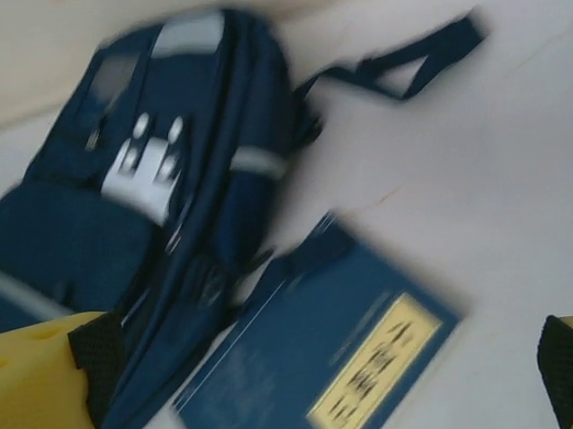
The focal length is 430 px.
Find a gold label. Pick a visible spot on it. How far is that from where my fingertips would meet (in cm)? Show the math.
Where the fingertips would meet: pixel (331, 335), depth ≈ 9.4 cm
Gold label: pixel (406, 328), depth ≈ 26.4 cm
Forward = object depth - fingertip depth = 26.4 - 9.4 = 17.0 cm
Right of the fingertips ≈ 4.9 cm
Down from the fingertips ≈ 5.7 cm
Straight-line distance = √(forward² + right² + down²) = √(17.0² + 4.9² + 5.7²) = 18.6 cm
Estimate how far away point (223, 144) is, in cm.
32.7
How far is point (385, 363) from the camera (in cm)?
26.2
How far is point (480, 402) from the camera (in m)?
0.237
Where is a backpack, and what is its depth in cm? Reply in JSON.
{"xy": [135, 216], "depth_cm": 35.1}
